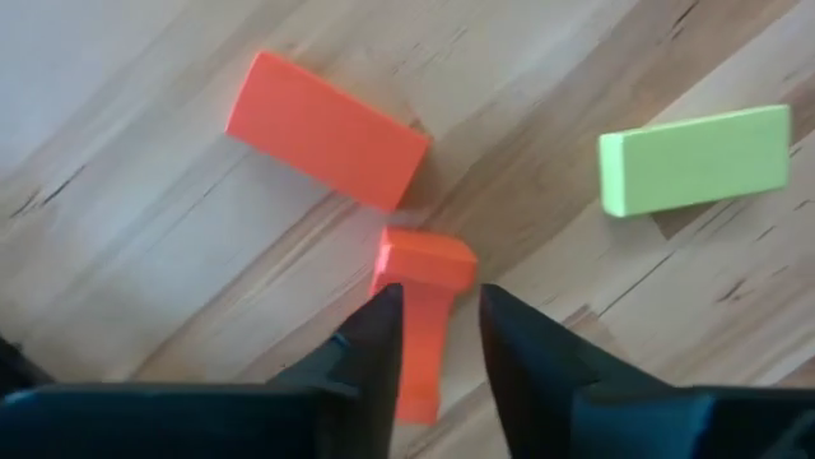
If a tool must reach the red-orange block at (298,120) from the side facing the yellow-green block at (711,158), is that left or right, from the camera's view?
Right

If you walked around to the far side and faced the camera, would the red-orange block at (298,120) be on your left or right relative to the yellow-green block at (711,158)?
Right

